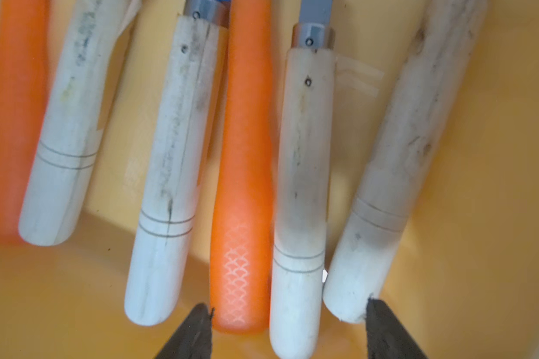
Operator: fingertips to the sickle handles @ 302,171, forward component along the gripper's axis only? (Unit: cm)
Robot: Still 3.7 centimetres.
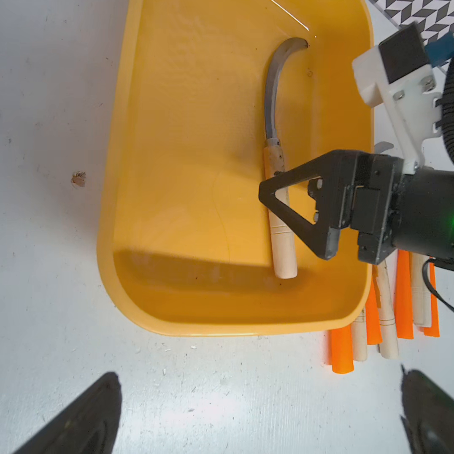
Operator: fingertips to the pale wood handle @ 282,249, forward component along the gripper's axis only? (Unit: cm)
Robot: Still 17.3 centimetres.
